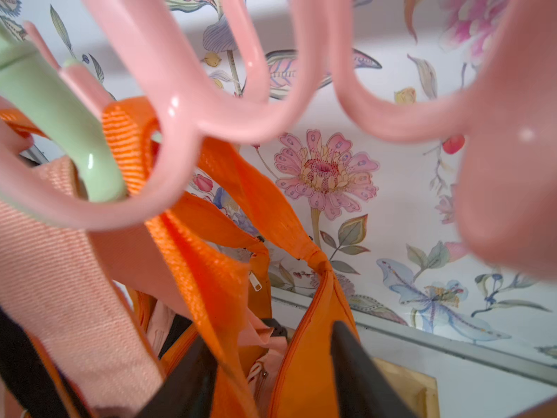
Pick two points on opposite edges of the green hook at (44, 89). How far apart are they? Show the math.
Real span ≈ 1.4 cm
Opposite edges: (20, 110), (59, 77)
Apparent span = √((59 - 20)² + (110 - 77)²) = 51 px
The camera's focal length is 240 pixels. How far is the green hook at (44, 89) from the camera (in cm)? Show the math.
Distance = focal length · real span / apparent span = 240 · 1.4 / 51 = 6.6 cm
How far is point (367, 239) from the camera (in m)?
0.39
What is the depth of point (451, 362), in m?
0.39
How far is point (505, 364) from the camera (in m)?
0.38
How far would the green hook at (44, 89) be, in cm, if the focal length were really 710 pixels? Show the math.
Distance = focal length · real span / apparent span = 710 · 1.4 / 51 = 19.5 cm
